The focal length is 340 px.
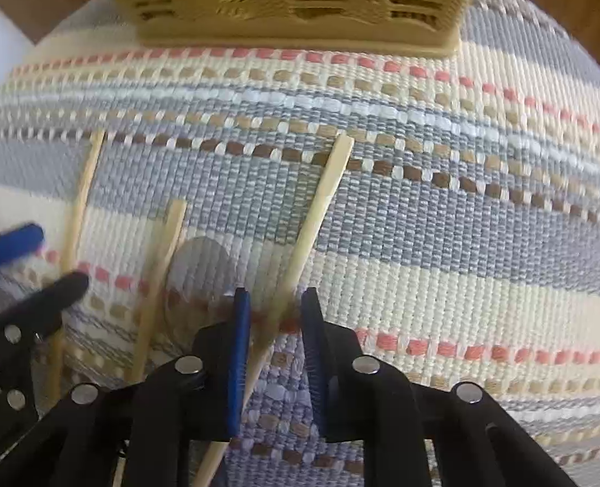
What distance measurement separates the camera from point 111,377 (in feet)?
0.435

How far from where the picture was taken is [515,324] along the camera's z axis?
0.405ft

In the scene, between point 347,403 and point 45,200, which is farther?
point 45,200

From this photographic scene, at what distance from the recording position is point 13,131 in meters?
0.162

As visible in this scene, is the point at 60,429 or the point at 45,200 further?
the point at 45,200

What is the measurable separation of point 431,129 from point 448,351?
3.75 inches

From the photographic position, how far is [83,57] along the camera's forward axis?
0.541 feet

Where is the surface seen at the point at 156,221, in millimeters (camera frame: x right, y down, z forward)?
(-64, -9, 142)

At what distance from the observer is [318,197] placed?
13.6 cm

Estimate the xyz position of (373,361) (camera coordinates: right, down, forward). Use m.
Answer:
(0.019, 0.031, 0.083)

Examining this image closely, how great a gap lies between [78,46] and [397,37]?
206 mm

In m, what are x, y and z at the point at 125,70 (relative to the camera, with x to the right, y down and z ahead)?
(-0.099, -0.099, 0.159)

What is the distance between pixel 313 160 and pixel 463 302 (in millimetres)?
87

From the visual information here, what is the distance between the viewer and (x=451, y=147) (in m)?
0.137

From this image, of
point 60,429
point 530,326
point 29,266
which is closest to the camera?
point 60,429

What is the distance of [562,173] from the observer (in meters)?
0.130

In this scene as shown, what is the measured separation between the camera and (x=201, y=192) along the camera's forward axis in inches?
5.62

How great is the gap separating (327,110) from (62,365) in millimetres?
182

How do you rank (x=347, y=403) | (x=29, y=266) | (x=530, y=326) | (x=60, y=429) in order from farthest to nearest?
(x=29, y=266)
(x=530, y=326)
(x=347, y=403)
(x=60, y=429)

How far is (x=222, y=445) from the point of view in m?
0.123

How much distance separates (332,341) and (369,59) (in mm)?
131

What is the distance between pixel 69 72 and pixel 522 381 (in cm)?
30.7

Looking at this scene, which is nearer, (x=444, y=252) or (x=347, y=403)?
(x=347, y=403)
